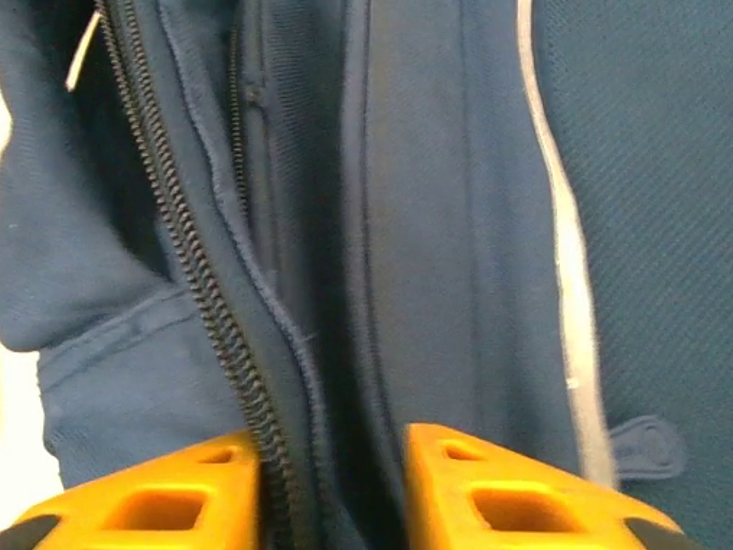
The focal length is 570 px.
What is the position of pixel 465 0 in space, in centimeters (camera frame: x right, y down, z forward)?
(3.1, -8.7, 17.7)

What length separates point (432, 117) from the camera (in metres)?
0.16

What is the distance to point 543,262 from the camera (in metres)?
0.16

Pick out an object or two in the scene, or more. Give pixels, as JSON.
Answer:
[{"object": "zip teeth", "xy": [189, 266]}]

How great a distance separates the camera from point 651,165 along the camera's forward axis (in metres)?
0.17

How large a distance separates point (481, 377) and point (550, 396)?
0.063 feet

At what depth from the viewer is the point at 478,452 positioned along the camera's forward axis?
0.274 feet

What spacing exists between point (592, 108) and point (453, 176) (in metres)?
0.05

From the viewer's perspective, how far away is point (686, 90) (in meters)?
0.18

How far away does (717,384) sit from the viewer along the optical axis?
0.17 m

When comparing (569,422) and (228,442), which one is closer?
(228,442)

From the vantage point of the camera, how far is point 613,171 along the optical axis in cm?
17.2

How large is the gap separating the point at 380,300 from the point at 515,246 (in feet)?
0.15

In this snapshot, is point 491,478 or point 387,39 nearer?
point 491,478

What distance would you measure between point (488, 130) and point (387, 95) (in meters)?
0.03

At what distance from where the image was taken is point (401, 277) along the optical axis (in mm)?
147

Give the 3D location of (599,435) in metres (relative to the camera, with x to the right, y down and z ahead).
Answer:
(0.063, 0.043, 0.158)
